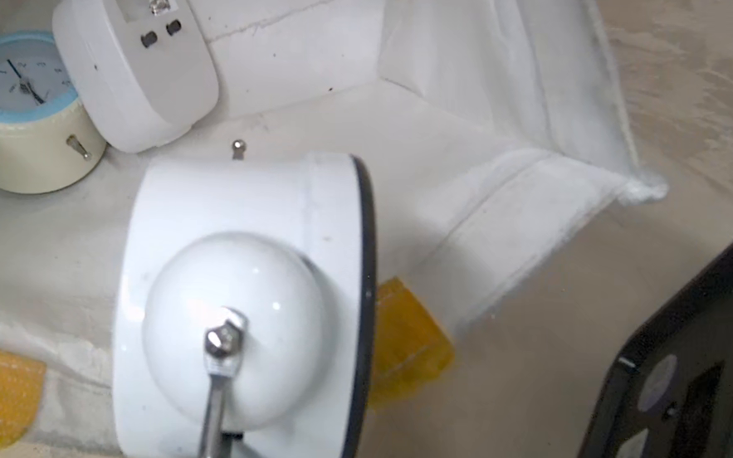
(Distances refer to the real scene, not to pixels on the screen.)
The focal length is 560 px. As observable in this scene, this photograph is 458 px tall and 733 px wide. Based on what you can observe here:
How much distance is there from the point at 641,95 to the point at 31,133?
0.36m

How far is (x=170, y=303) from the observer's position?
9.4cm

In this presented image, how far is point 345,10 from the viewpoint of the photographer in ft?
1.09

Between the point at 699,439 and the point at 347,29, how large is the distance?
0.24 m

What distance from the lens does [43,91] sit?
28.0cm

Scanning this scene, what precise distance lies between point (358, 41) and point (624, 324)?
0.19 meters

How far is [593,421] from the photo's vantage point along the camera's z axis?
0.899ft

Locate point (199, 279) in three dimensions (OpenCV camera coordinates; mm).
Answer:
(-29, 8, 95)

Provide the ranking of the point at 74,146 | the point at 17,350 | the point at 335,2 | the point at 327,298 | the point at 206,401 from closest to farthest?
the point at 206,401
the point at 327,298
the point at 17,350
the point at 74,146
the point at 335,2

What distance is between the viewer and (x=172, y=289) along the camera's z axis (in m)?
0.10

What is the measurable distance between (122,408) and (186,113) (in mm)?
214

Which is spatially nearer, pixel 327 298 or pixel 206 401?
pixel 206 401

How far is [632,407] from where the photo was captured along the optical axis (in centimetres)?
25.9

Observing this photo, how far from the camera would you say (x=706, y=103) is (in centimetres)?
41.4

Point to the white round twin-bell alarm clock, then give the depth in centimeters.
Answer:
(238, 293), 9.5 centimeters

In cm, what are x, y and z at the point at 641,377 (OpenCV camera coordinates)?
(10.4, 5.7, 26.7)

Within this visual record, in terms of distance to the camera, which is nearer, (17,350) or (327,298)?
(327,298)

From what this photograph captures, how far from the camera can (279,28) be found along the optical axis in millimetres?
329
